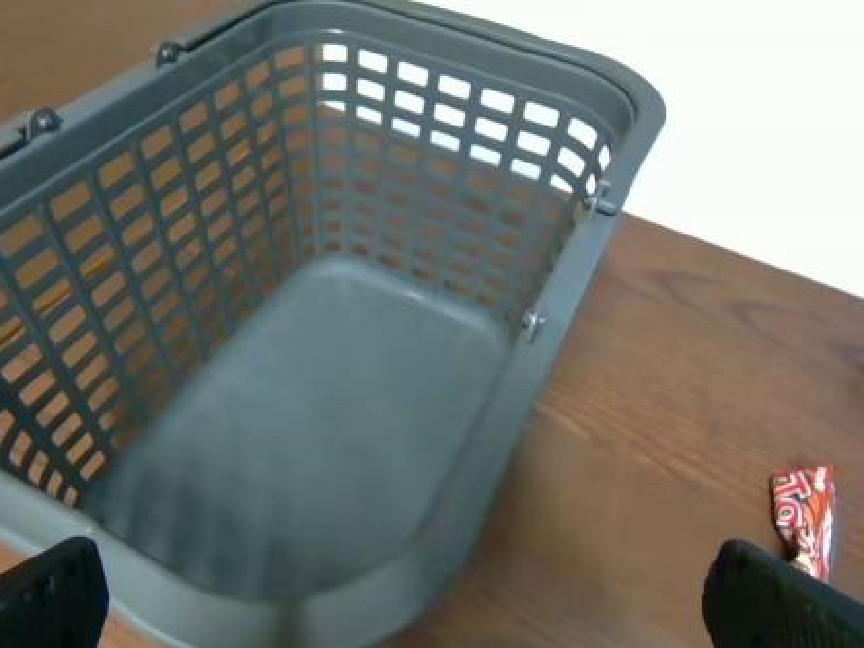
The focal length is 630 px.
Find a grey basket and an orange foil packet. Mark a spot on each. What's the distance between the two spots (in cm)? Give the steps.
Grey basket: at (209, 300), depth ≈ 52.0 cm
Orange foil packet: at (800, 487), depth ≈ 50.3 cm
Gap across the image ≈ 50.1 cm
Depth gap = 52.0 - 50.3 = 1.7 cm
Total distance = √(gap across the image² + depth gap²) = √(50.1² + 1.7²) = 50.1 cm
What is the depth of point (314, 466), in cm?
50.0
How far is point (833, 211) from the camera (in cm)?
65.9
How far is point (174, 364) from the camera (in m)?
0.50
